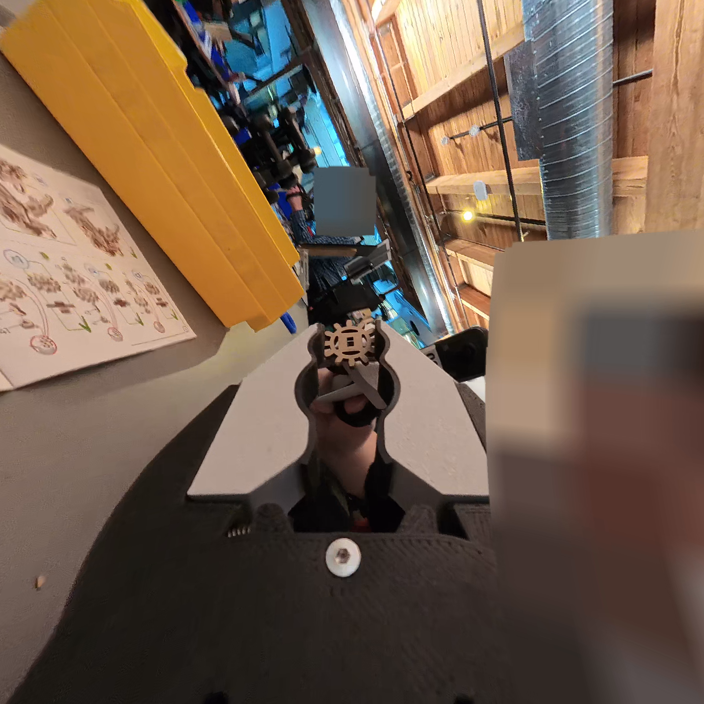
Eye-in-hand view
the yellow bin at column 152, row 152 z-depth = 25.3cm.
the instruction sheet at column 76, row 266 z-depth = 18.3cm.
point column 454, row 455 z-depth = 7.2cm.
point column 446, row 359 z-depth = 28.2cm.
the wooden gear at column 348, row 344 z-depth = 15.1cm.
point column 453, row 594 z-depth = 4.6cm.
